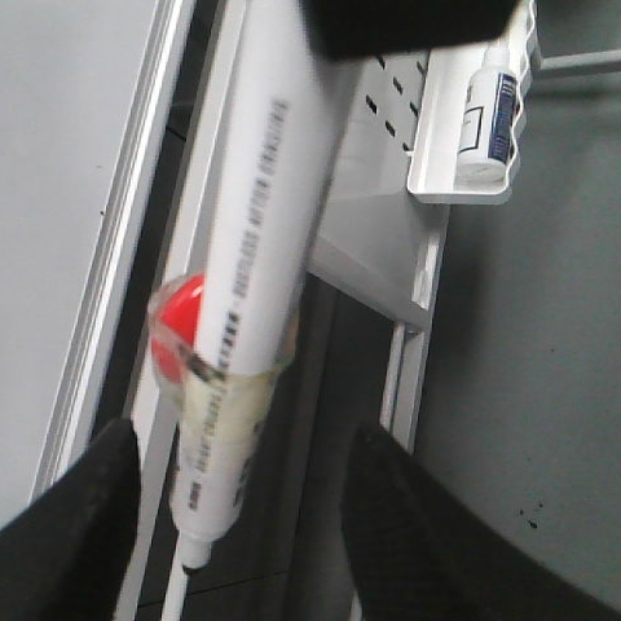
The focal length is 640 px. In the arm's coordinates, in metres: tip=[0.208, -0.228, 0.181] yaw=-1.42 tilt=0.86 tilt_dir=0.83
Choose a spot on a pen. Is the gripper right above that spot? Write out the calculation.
Pen: at (263, 245)
Going straight down, the gripper lands at: (241, 465)
Error right in the picture ≈ 0.023 m
Error up in the picture ≈ 0.029 m
Picture right, in the arm's axes = (cos(yaw), sin(yaw)) = (cos(-1.42), sin(-1.42)) = (0.150, -0.989)
Picture up, in the arm's axes = (-sin(yaw), cos(yaw)) = (0.989, 0.150)
Move = error right * picture right + error up * picture up = 0.023 * (0.150, -0.989) + 0.029 * (0.989, 0.150) = (0.032, -0.018) m
Goal = tip + move = (0.208, -0.228) + (0.032, -0.018) = (0.240, -0.246) m
Distance to move = sqrt(0.032^2 + (-0.018)^2) = 0.037 m
Lined up (within 0.02 m)? 0.037 >= 0.02, so no
